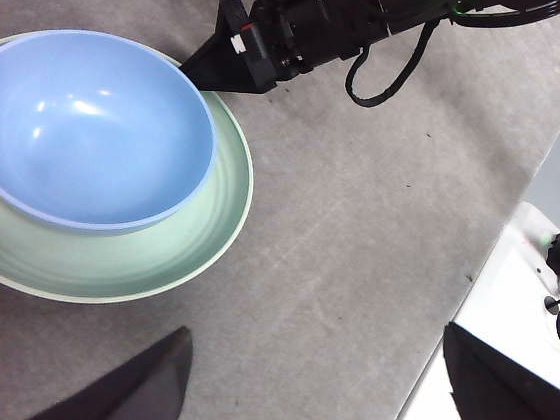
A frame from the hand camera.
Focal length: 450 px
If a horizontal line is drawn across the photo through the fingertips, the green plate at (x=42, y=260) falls above it.
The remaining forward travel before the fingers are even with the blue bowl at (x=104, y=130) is 21.3 centimetres.
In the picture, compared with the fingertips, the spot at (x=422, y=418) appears lower.
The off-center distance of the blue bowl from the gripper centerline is 14.9 centimetres left.
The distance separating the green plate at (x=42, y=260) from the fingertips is 21.1 centimetres.
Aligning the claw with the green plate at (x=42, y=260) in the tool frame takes 16.0 centimetres left and 3.8 centimetres down.
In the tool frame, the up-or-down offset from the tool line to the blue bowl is 2.4 centimetres up.
